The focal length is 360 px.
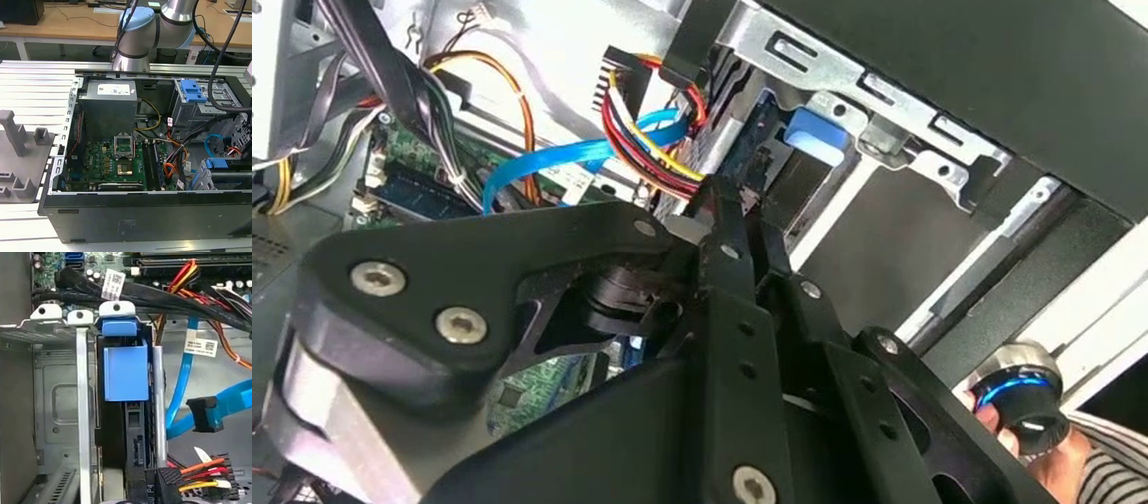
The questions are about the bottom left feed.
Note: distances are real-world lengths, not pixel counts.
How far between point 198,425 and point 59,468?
160 millimetres

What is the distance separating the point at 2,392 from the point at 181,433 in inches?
4.70

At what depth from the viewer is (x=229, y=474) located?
196 millimetres

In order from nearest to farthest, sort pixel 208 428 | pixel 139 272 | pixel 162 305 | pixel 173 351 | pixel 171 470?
pixel 171 470 → pixel 208 428 → pixel 162 305 → pixel 139 272 → pixel 173 351

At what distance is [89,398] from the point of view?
0.178 m

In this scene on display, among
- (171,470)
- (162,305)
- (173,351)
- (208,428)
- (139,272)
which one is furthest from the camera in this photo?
(173,351)

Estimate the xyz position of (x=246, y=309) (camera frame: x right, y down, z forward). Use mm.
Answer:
(88, -49, 252)

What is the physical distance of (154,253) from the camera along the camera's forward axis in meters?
0.299

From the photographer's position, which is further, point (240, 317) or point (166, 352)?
point (166, 352)

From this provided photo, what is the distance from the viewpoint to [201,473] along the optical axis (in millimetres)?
180

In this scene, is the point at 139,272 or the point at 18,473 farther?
the point at 139,272

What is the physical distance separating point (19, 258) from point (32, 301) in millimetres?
44

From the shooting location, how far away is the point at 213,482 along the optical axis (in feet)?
0.597

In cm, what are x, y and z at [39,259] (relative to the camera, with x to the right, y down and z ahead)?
(-7.5, -10.3, 30.1)

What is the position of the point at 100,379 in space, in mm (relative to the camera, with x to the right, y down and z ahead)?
(-13, 0, 177)

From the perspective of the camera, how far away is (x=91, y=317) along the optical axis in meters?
0.170

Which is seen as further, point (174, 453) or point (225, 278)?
point (174, 453)

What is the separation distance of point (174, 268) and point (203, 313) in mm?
65

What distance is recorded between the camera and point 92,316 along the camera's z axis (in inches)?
6.70

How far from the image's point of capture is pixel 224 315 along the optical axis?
0.253 meters

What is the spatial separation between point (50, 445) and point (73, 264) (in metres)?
0.165

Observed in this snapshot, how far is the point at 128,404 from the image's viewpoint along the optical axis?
0.587ft

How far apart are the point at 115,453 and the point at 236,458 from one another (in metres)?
0.192
